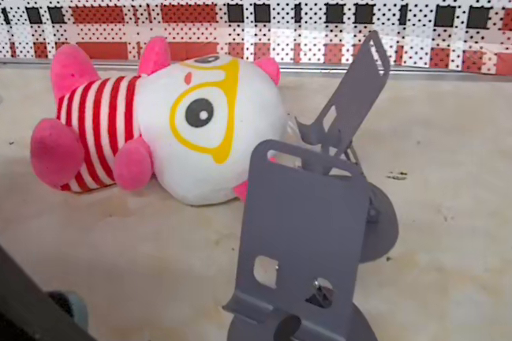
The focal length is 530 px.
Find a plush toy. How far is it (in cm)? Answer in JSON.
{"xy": [174, 123], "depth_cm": 36.6}
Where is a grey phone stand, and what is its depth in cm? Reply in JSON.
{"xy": [322, 222], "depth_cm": 24.2}
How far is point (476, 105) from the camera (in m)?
0.46
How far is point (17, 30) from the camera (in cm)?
68.0
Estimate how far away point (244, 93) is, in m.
0.37
